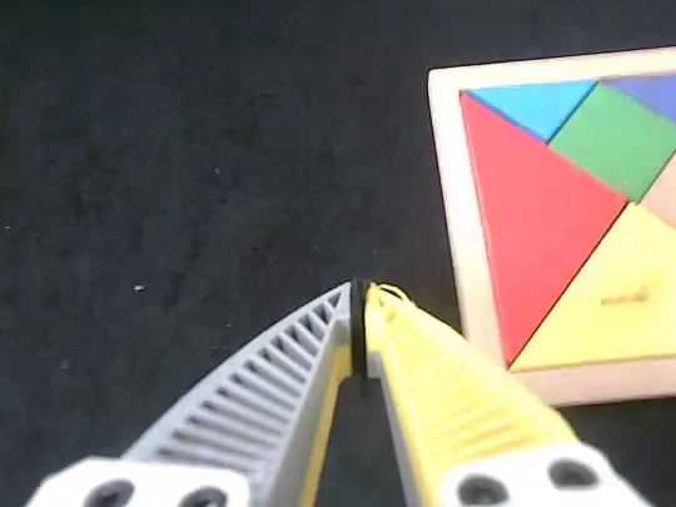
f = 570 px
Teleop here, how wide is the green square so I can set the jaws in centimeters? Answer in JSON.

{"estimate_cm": 3.5}

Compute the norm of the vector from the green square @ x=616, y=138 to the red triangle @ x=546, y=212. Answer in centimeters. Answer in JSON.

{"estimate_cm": 3.9}

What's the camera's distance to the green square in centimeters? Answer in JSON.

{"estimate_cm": 20.1}

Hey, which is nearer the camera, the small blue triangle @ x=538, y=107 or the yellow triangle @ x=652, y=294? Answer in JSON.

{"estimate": "yellow triangle"}

